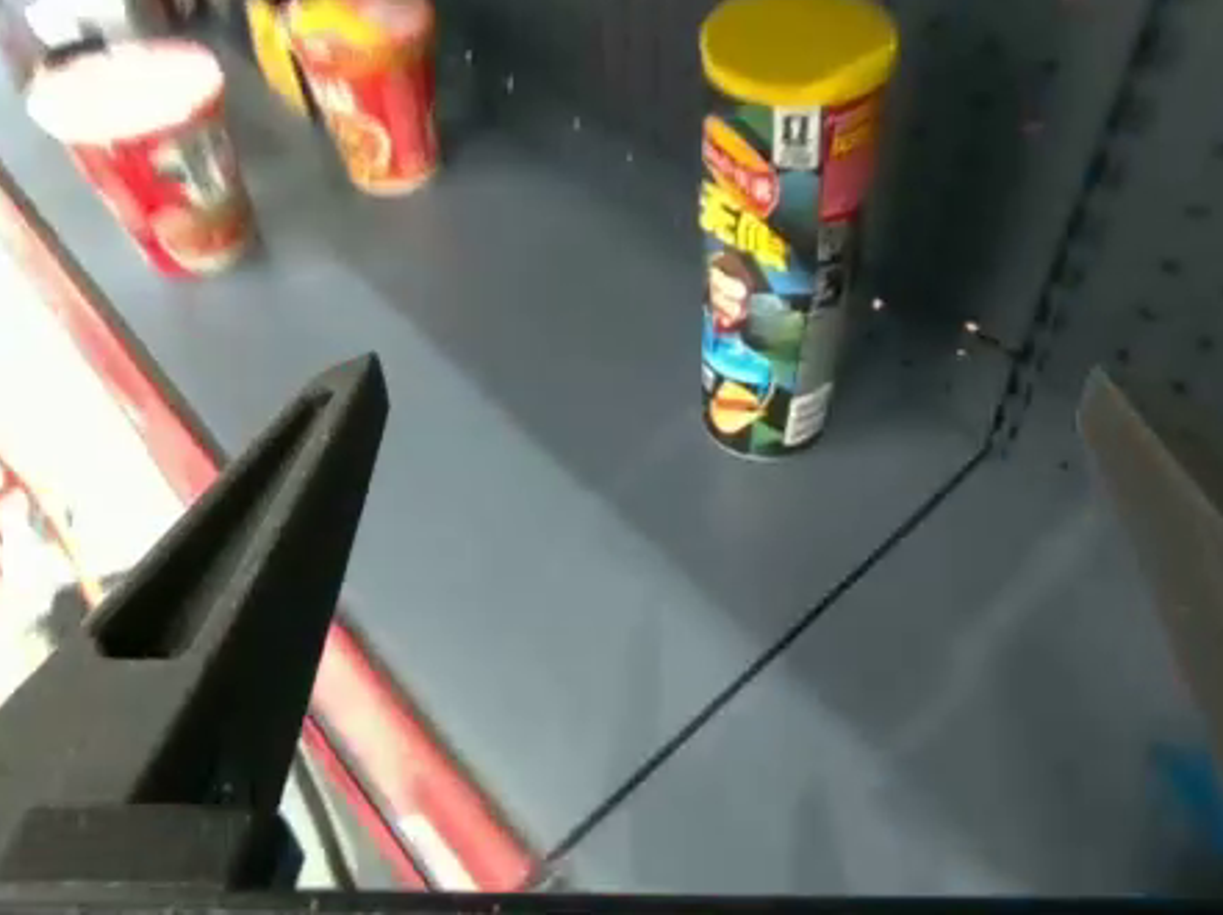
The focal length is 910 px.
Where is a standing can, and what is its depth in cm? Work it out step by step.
Position in the image: (775, 223)
Edges: (700, 220), (861, 220)
Apparent size = 861 - 700 = 161 px
True size ≈ 6.7 cm
Distance from the camera = focal length × true size / apparent size = 910 × 6.7 / 161 = 37.9 cm
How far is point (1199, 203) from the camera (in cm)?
33.2
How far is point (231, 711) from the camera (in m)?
0.077
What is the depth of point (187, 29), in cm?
77.8
